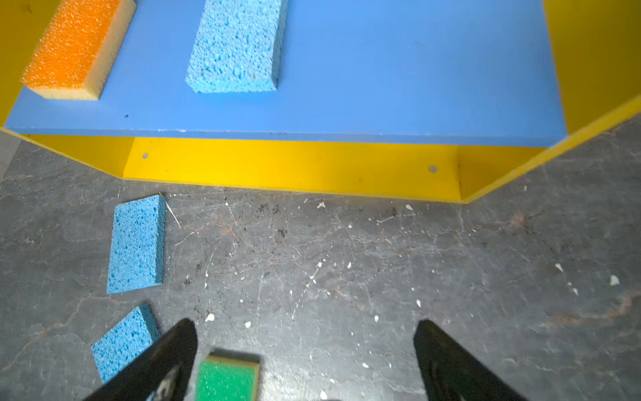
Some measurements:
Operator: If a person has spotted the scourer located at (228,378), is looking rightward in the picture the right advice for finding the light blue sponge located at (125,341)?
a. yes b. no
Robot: b
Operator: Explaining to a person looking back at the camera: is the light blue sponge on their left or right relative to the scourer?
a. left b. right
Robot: b
